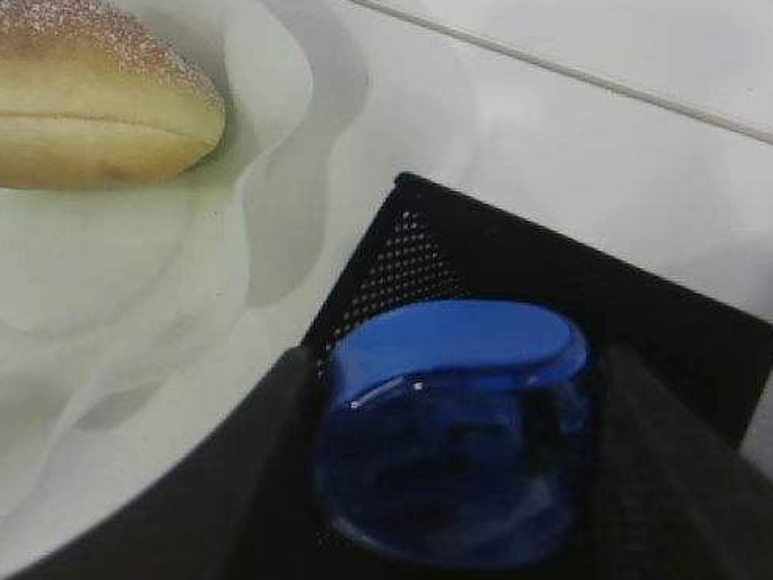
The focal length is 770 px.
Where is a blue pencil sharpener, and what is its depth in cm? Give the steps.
Location: (452, 447)
Edges: (319, 434), (590, 434)
Apparent size = 590 - 319 = 271 px
Physical size ~ 3.6 cm
Distance from the camera = focal length * physical size / apparent size = 770 * 3.6 / 271 = 10.2 cm
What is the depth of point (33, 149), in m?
0.251
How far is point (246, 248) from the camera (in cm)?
20.5
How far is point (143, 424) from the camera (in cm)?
25.2
